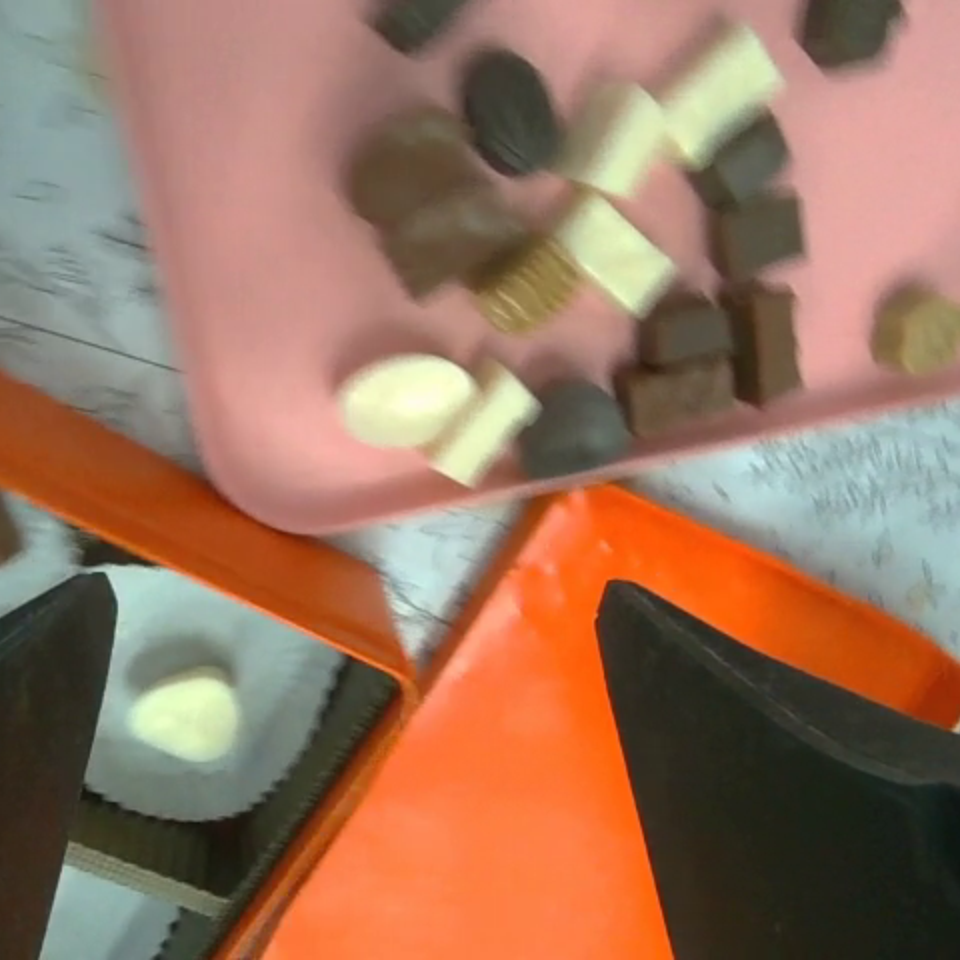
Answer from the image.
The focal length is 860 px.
I want to know the distance between the gripper fingertips and the pink tray seen at (931,139).
A: 0.501 m
B: 0.241 m
B

how much to nudge the hand left or right for the chocolate seen at (507,99)
A: 0.037 m to the left
B: 0.037 m to the right
B

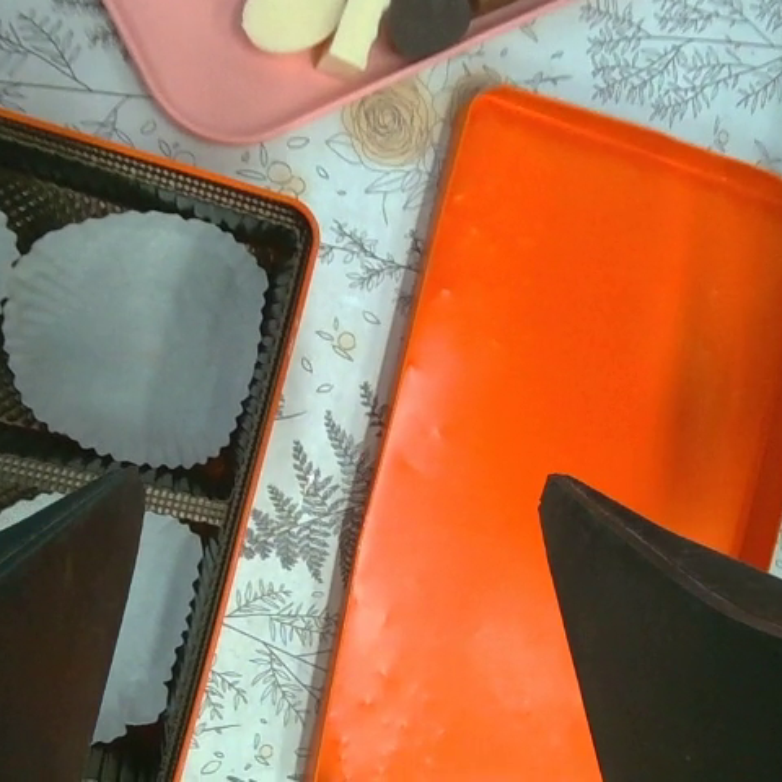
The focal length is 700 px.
I want to know the distance between the gripper fingertips and the pink tray seen at (238,93).
A: 0.264 m
B: 0.186 m
B

how much to nudge the hand left or right for the orange tray seen at (628,294)
A: 0.127 m to the left
B: 0.127 m to the right
B

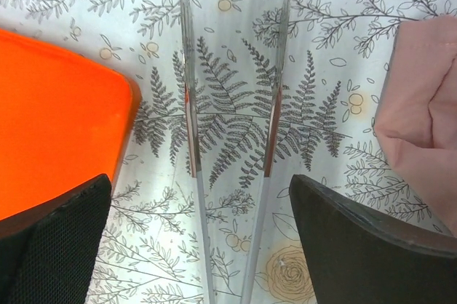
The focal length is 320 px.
I want to know the distance between the gripper fingertips and the orange tray seen at (14,113).
A: 0.461 m
B: 0.232 m
C: 0.327 m
D: 0.165 m
D

how much to nudge the hand left or right for the pink garment seen at (443,111)
A: 0.147 m to the right
B: 0.147 m to the left
A

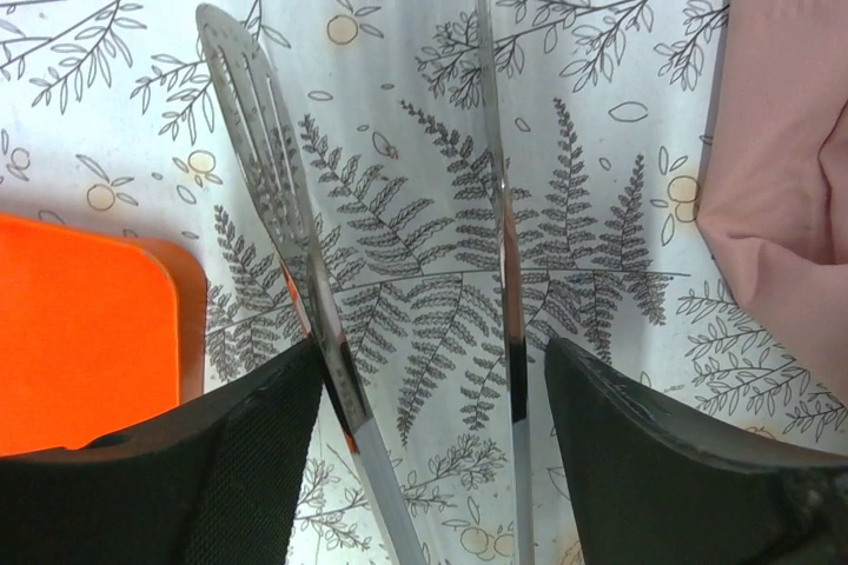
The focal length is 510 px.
I want to know the distance between the gripper fingertips and the pink garment seen at (816,199).
A: 0.112 m
B: 0.236 m
C: 0.053 m
D: 0.499 m
A

how much to nudge the hand left or right for the orange tray seen at (71,305)
A: 0.114 m to the left
B: 0.114 m to the right
A

